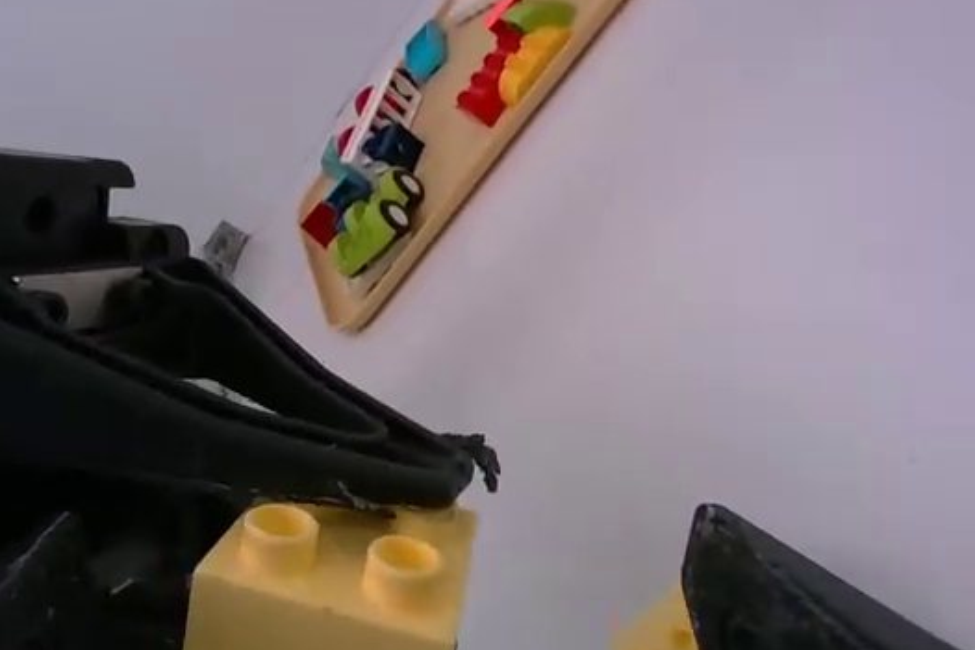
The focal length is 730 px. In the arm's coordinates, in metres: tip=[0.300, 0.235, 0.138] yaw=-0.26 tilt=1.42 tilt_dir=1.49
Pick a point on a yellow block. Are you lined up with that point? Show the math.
Yellow block: at (317, 645)
Where the gripper would land if lowered vertically: (389, 549)
Error right in the image ≈ -0.007 m
Error up in the image ≈ -0.012 m
Image right, in the arm's axes = (cos(yaw), sin(yaw)) = (cos(-0.26), sin(-0.26)) = (0.966, -0.257)
Image up, in the arm's axes = (-sin(yaw), cos(yaw)) = (0.257, 0.966)
Move = error right × image right + error up × image up = -0.007 × (0.966, -0.257) + (-0.012) × (0.257, 0.966) = (-0.010, -0.010) m
Goal = tip + move = (0.300, 0.235) + (-0.010, -0.010) = (0.290, 0.225) m
Length of the move = √((-0.010)² + (-0.010)²) = 0.014 m
Lined up (within 0.02 m)? 0.014 < 0.02, so yes
